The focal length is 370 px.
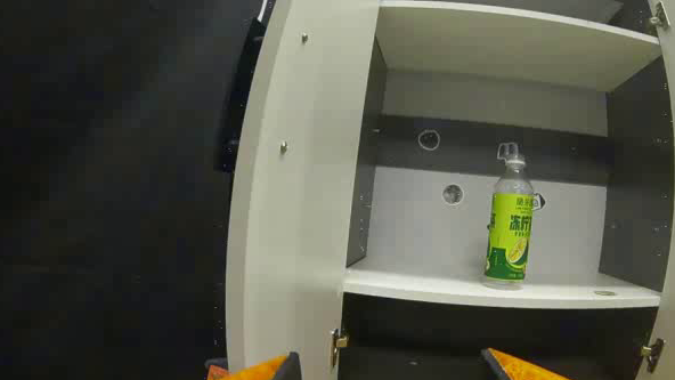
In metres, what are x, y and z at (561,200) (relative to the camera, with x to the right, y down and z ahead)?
(0.425, 0.021, 0.614)

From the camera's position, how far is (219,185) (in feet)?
3.899

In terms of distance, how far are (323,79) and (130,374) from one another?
0.981m

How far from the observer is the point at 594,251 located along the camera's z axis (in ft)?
1.943

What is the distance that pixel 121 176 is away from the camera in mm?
819

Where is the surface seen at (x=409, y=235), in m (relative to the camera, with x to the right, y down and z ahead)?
(0.134, 0.097, 0.679)

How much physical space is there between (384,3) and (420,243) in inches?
18.80

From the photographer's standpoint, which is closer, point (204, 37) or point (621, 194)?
point (621, 194)

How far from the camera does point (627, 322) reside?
0.407m

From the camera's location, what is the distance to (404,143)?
690 mm

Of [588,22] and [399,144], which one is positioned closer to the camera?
[588,22]

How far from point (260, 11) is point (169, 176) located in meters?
0.858

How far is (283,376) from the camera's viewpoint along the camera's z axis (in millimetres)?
133

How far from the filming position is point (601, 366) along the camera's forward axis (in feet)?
1.476

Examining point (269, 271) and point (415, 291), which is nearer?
point (269, 271)

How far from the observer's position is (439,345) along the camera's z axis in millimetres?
636

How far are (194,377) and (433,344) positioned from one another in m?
0.834
